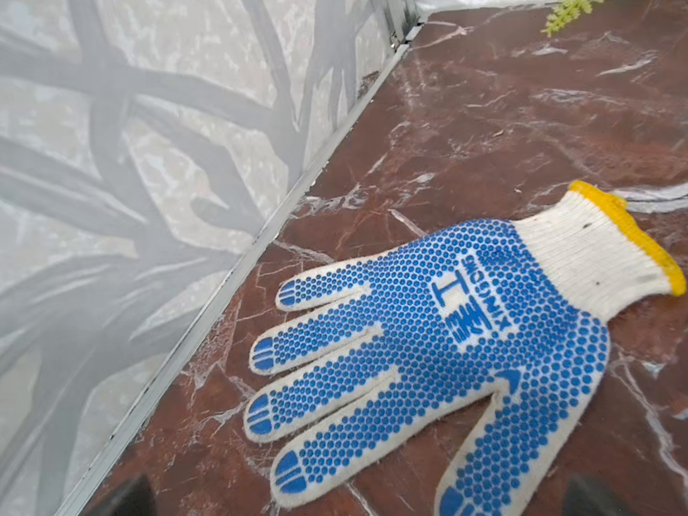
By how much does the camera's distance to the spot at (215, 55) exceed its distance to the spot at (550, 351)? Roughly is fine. ~15 cm
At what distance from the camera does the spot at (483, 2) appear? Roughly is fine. ~43 cm
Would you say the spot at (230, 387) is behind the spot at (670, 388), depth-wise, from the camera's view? Yes
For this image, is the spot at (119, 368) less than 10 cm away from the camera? No
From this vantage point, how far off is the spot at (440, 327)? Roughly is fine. ~22 cm
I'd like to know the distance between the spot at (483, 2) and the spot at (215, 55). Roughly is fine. ~27 cm
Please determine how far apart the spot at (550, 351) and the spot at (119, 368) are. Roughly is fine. ~30 cm
